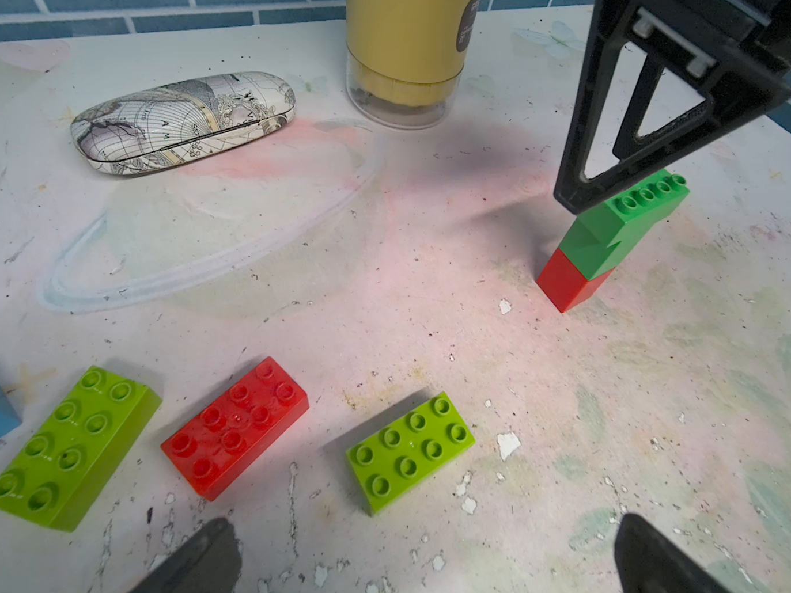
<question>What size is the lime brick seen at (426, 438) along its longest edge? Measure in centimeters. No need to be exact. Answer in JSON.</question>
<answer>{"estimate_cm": 6}</answer>
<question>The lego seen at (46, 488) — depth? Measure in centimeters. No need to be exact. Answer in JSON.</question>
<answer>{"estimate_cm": 17}</answer>
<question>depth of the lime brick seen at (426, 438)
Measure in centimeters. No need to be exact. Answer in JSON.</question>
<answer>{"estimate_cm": 21}</answer>
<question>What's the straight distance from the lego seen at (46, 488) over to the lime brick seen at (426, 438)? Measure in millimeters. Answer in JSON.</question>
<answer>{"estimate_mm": 170}</answer>
